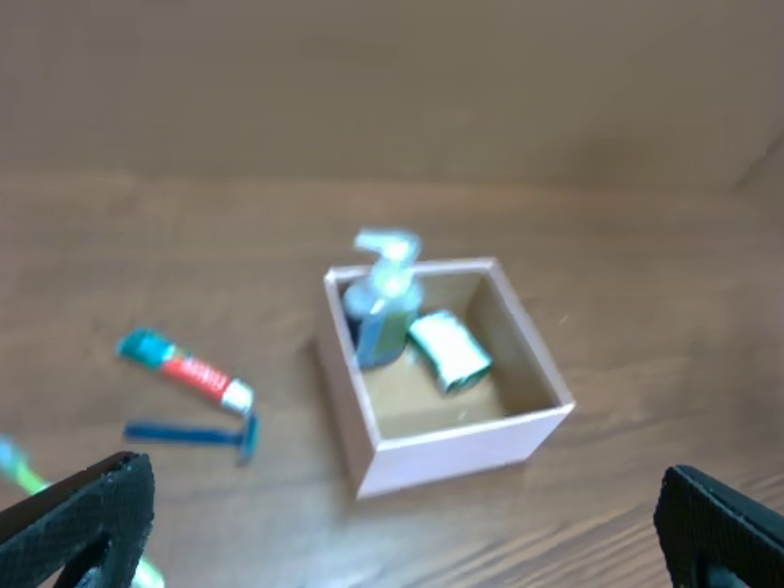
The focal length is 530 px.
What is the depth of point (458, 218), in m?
0.786
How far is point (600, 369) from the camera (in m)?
0.652
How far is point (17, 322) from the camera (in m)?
0.515
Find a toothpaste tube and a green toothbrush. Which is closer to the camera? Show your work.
Toothpaste tube: pixel (144, 345), depth ~ 51.8 cm
Green toothbrush: pixel (5, 456), depth ~ 43.2 cm
Comparison: 43.2 < 51.8
Closer: green toothbrush
